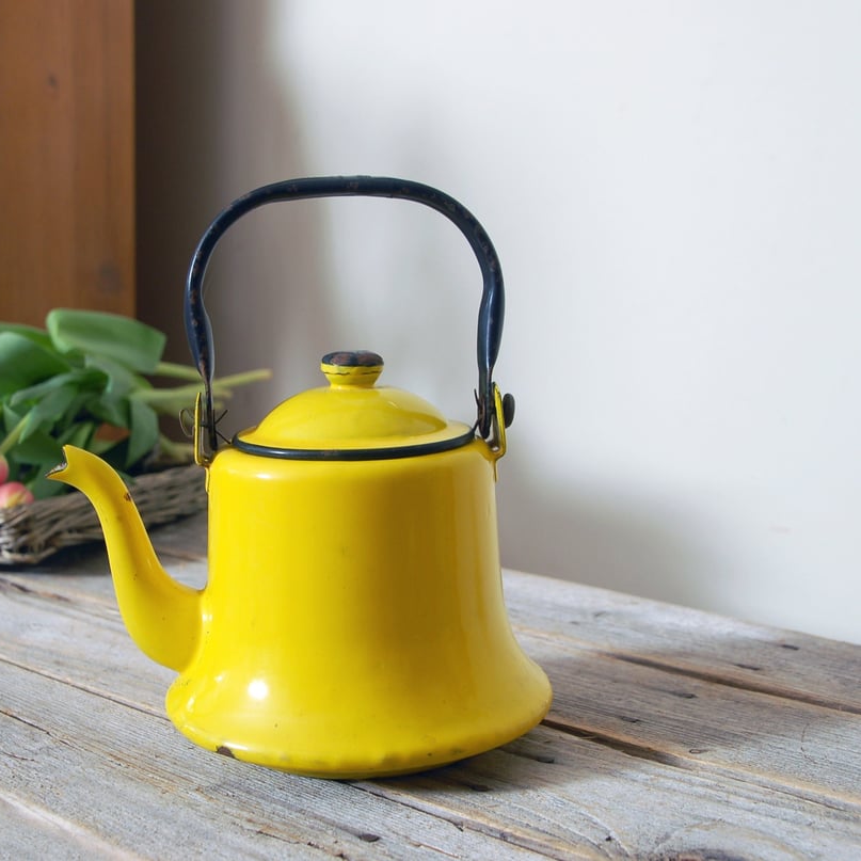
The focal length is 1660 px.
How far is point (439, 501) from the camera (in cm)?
69.4
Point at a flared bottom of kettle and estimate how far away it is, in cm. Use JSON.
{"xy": [368, 736], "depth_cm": 68.1}
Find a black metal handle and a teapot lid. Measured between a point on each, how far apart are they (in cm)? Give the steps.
Black metal handle: pixel (348, 190), depth ≈ 70.3 cm
Teapot lid: pixel (354, 419), depth ≈ 69.9 cm
Gap in the image plane ≈ 9.7 cm
Depth gap = 70.3 − 69.9 = 0.4 cm
Straight-line distance = √(gap in the image plane² + depth gap²) = √(9.7² + 0.4²) = 9.7 cm
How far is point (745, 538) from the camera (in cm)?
109.6
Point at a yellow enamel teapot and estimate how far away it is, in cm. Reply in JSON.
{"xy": [333, 559], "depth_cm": 68.9}
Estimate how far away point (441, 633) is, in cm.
69.8
